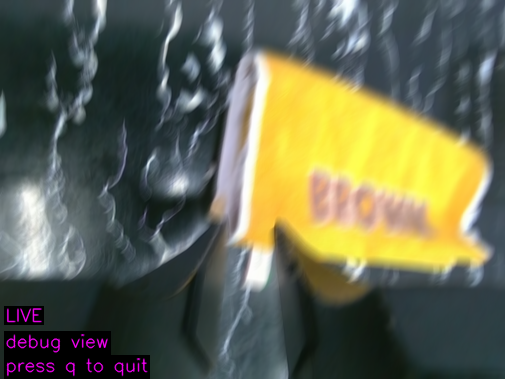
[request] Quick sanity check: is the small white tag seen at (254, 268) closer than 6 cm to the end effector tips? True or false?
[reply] false
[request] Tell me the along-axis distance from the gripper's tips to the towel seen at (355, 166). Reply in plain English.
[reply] The towel seen at (355, 166) is 8.1 cm ahead.
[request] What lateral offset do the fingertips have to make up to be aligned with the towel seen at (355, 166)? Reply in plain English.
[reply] Looks like 7.7 cm right.
